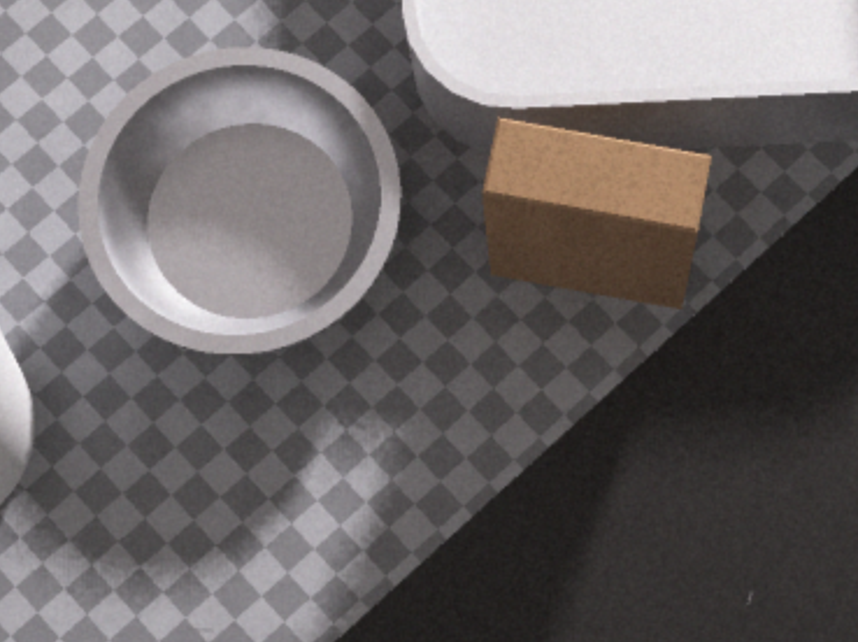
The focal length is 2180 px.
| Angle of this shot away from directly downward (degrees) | 15 |
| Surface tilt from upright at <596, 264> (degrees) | 0 |
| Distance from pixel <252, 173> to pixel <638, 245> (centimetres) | 10.7 |
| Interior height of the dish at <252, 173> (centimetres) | 1.8 |
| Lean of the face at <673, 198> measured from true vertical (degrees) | 90 |
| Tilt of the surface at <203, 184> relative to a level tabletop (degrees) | 0 |
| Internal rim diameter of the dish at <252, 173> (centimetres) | 6.7 |
